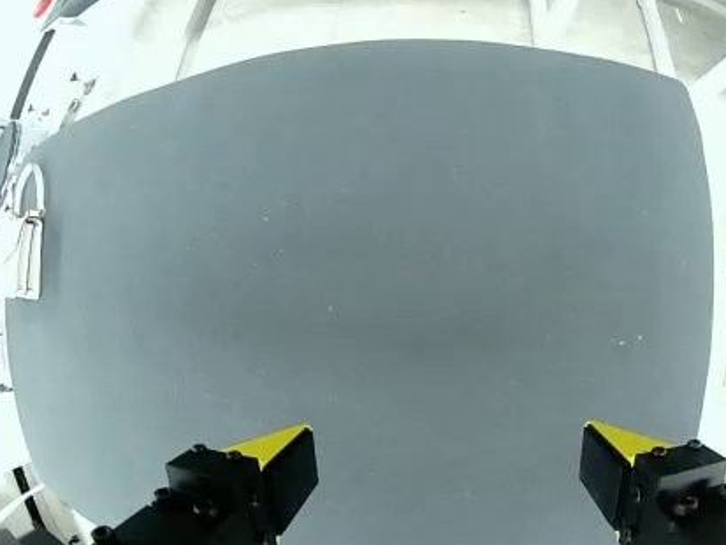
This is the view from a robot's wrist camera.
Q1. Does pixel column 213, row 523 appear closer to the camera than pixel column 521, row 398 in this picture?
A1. Yes.

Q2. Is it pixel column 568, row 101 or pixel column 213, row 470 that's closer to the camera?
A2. Pixel column 213, row 470.

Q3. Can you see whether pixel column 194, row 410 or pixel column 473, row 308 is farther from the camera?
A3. Pixel column 194, row 410.

